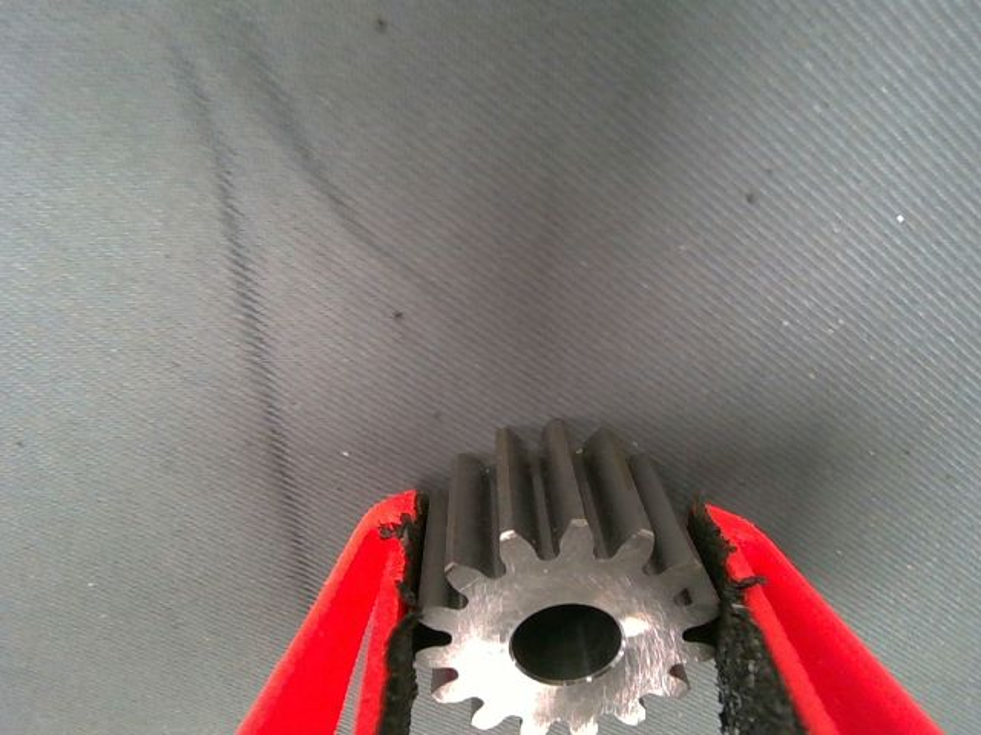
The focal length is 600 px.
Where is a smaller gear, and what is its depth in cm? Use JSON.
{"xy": [558, 620], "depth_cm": 8.3}
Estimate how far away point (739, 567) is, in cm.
7.4
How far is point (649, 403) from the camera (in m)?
0.095
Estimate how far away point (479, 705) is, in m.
0.082
